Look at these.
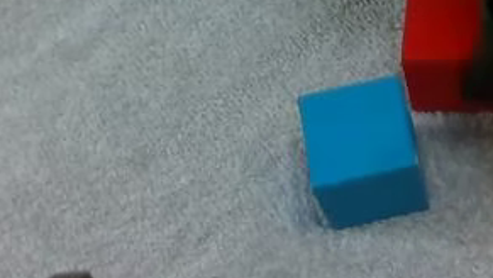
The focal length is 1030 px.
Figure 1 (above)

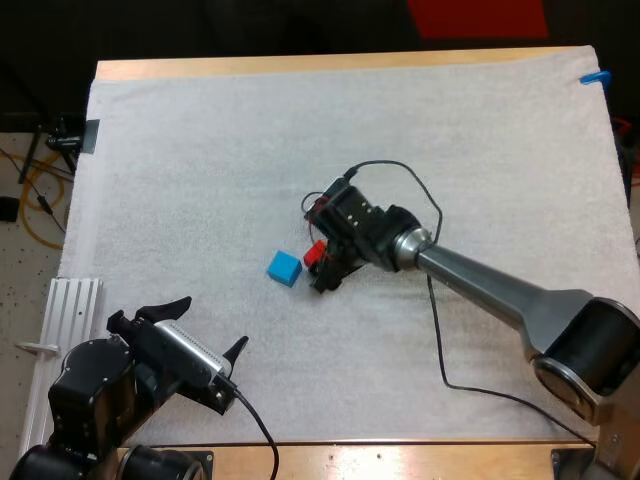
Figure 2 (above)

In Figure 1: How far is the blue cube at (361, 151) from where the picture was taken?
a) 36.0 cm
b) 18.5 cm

a)

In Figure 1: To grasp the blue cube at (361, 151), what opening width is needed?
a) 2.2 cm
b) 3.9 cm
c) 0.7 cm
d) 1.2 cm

b)

